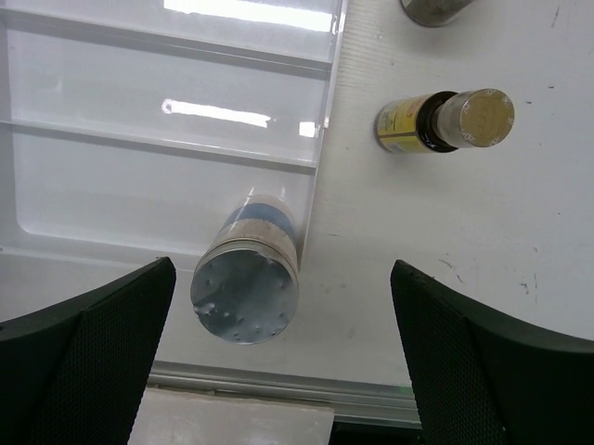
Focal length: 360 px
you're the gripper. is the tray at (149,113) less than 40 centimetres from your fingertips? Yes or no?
yes
